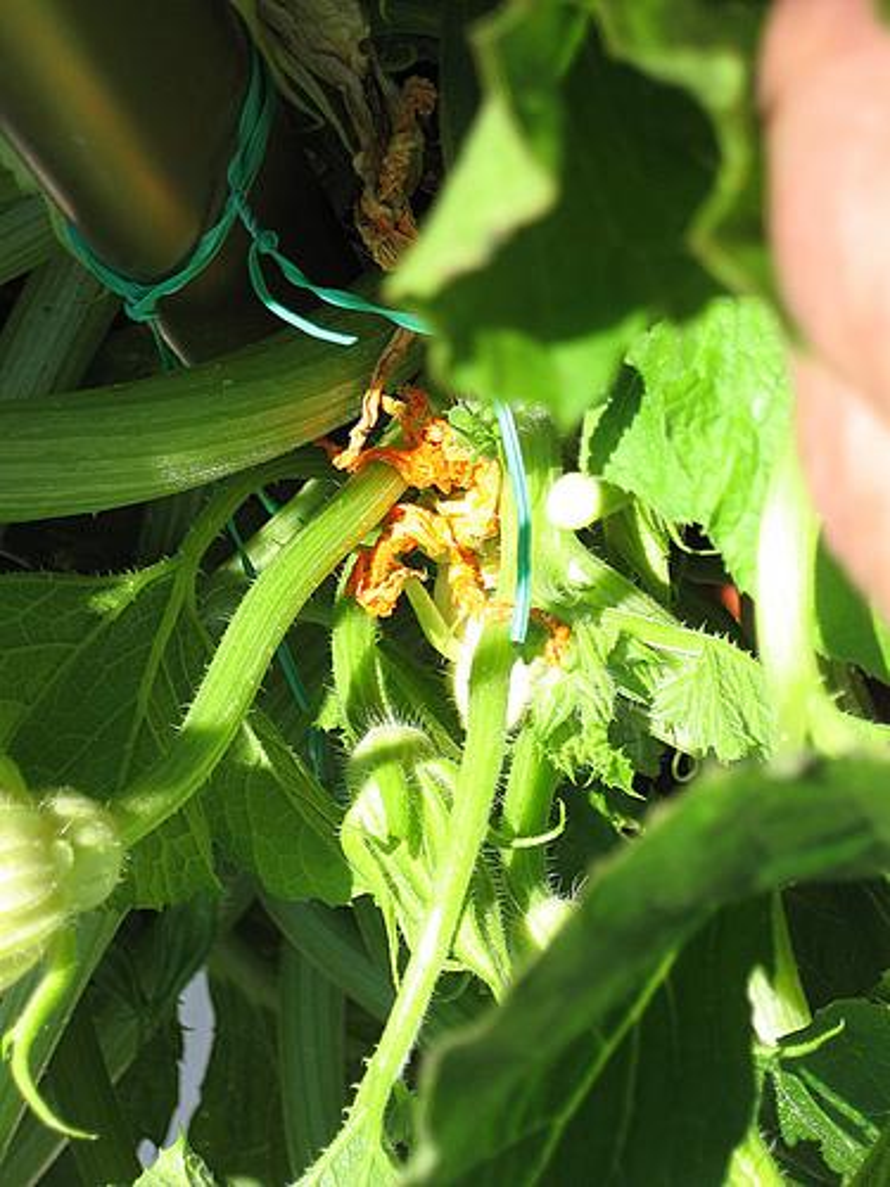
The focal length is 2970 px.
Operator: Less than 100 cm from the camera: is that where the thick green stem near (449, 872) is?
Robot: yes
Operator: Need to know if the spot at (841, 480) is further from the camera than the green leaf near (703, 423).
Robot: no
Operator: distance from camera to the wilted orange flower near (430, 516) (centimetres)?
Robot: 82.4 cm
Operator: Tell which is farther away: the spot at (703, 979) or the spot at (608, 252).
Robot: the spot at (703, 979)
